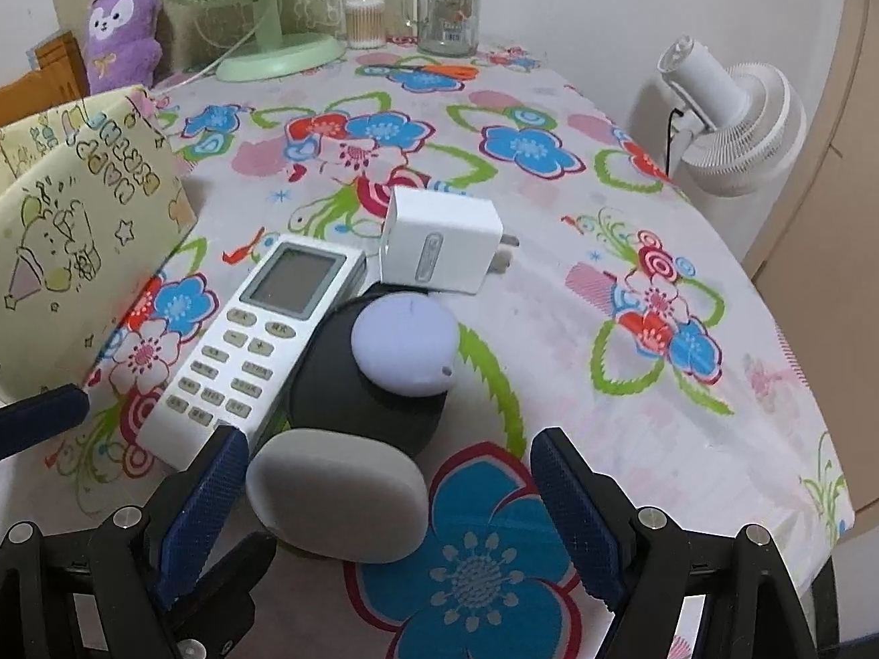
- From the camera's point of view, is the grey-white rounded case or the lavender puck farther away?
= lavender puck
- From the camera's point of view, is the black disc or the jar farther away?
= jar
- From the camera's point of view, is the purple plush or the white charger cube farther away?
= purple plush
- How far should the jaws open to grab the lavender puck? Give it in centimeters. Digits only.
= 3.7
